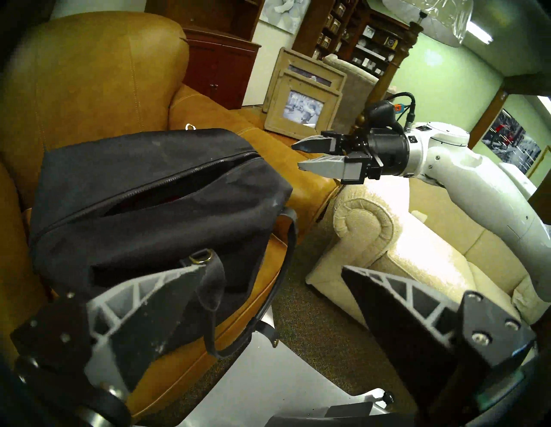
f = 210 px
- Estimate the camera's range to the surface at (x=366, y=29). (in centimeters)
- 326.4 cm
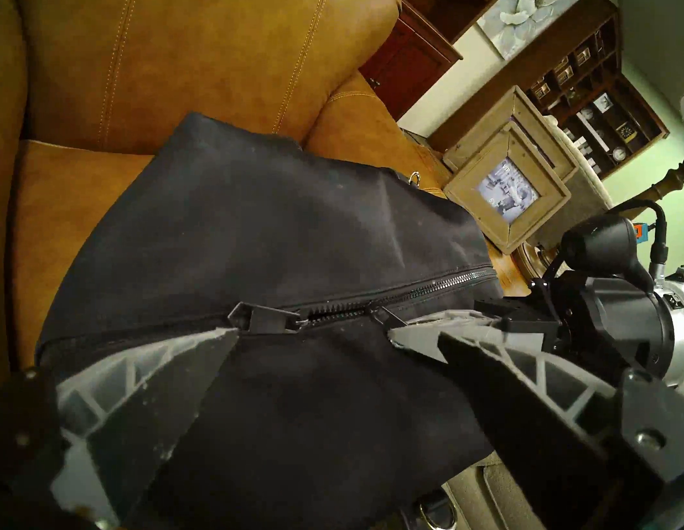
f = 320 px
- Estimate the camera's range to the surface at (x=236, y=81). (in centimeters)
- 46.4 cm
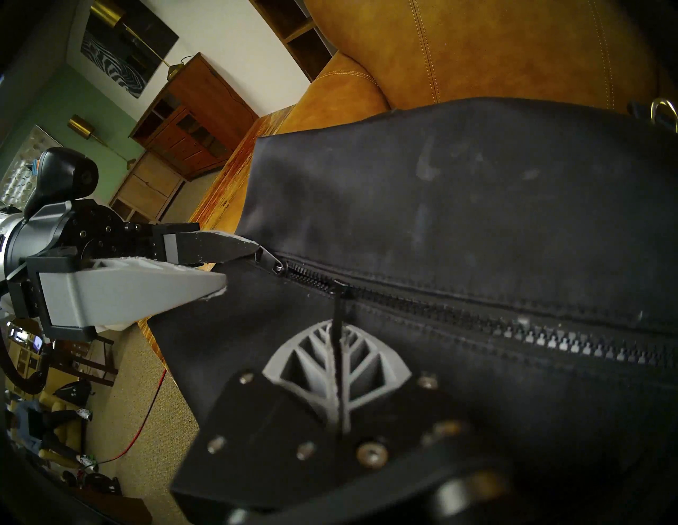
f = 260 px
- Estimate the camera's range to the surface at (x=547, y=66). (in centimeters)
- 28.7 cm
